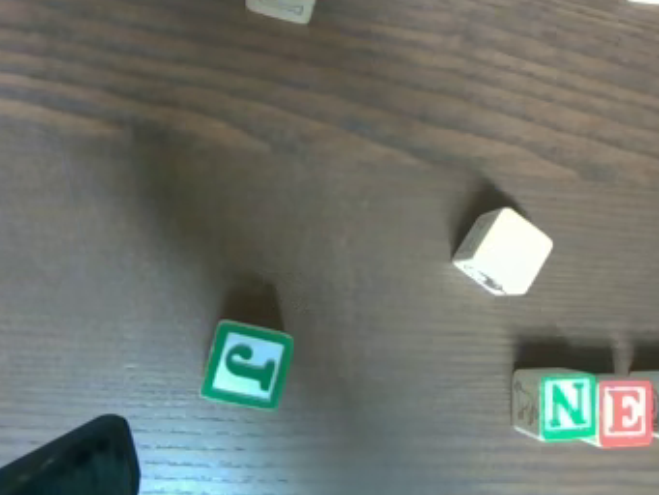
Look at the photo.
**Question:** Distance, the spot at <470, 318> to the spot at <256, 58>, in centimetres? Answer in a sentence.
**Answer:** The 3D distance between the spot at <470, 318> and the spot at <256, 58> comes to 16.0 cm.

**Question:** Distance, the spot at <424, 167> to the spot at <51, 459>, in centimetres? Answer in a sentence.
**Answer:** The 3D distance between the spot at <424, 167> and the spot at <51, 459> comes to 24.6 cm.

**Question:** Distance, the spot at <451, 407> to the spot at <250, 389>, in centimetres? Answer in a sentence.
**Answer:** The 3D distance between the spot at <451, 407> and the spot at <250, 389> comes to 10.0 cm.

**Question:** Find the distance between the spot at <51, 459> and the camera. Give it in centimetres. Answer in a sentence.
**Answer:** Relative to the camera, the spot at <51, 459> sits at a depth of 8.5 cm.

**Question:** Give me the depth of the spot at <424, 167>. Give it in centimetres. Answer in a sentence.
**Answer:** The z-distance from the camera to the spot at <424, 167> is 30.7 cm.

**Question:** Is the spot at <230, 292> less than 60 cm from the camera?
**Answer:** yep

